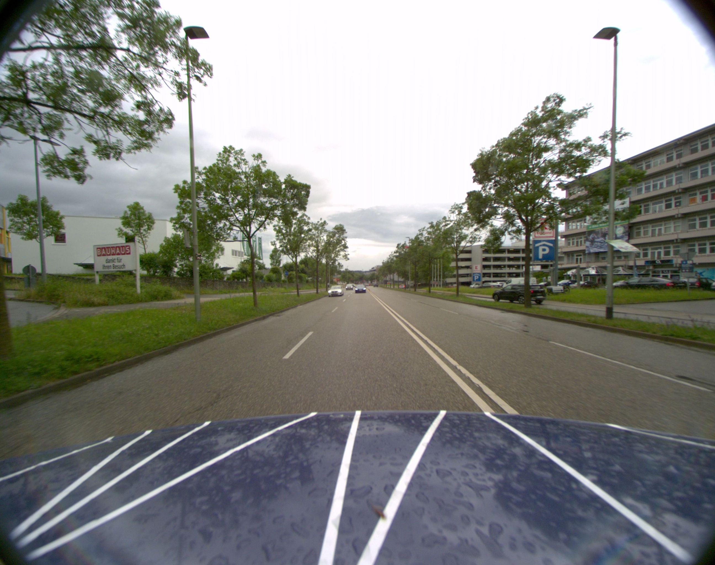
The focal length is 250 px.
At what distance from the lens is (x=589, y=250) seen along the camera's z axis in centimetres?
5832

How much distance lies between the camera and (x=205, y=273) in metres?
26.0

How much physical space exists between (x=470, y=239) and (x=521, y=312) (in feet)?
39.2

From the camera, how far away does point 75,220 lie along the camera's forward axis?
94.4 ft

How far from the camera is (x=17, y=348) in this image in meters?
4.91

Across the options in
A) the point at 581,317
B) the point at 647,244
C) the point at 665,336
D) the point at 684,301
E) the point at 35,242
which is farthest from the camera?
the point at 647,244

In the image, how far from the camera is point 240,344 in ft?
24.7

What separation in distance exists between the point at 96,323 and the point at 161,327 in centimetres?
153

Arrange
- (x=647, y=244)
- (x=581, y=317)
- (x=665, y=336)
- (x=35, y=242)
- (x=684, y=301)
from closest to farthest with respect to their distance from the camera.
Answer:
(x=665, y=336) < (x=581, y=317) < (x=684, y=301) < (x=35, y=242) < (x=647, y=244)

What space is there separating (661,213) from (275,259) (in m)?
72.6

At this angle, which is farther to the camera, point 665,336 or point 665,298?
point 665,298

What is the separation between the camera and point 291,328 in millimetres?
9953

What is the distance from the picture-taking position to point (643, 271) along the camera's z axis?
4843 cm

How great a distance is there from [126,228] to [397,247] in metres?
35.1

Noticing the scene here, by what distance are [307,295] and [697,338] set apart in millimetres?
24633

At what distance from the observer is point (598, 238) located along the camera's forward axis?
5630cm

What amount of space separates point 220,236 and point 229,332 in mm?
7474

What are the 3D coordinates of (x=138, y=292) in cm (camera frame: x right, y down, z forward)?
(-1185, 38, 1351)

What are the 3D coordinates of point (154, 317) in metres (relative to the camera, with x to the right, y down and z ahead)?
(-6.94, 1.08, 8.52)

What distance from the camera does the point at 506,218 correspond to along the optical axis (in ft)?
46.8

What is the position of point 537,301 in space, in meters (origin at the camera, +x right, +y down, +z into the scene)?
(13.27, 1.21, 18.63)

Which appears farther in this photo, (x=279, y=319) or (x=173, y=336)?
(x=279, y=319)
